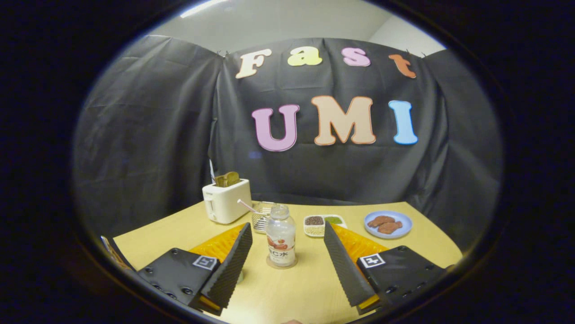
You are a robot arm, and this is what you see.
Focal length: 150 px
Of the blue plate near (389,235) and the toaster near (226,202), is the latter farther from the camera?
Answer:
Yes
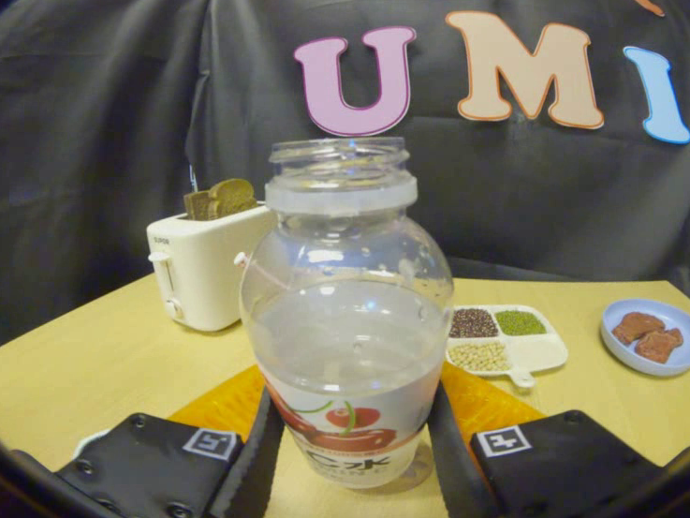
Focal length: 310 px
Of the orange coaster near (224,403) and the bottle near (347,313), is the latter farther from the camera?
Answer:
No
